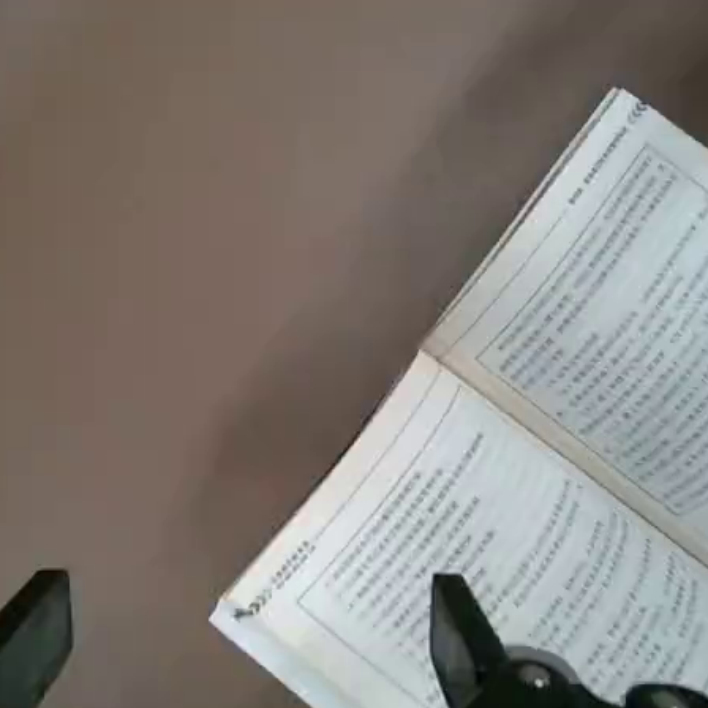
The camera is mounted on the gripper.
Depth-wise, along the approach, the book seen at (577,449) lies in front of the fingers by 13 cm.
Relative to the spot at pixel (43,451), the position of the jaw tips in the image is lower.
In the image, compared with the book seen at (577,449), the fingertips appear lower.
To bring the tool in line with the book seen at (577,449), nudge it right.
